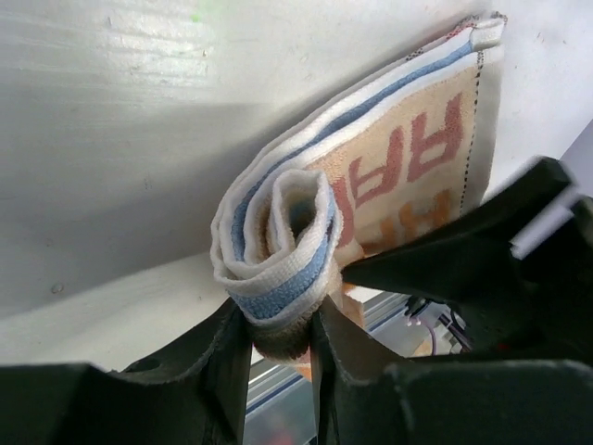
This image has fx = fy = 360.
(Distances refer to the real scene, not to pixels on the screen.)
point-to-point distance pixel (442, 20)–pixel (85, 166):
0.16 m.
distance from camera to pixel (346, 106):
0.14 m.
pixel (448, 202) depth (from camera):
0.22 m.
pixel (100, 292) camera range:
0.13 m.
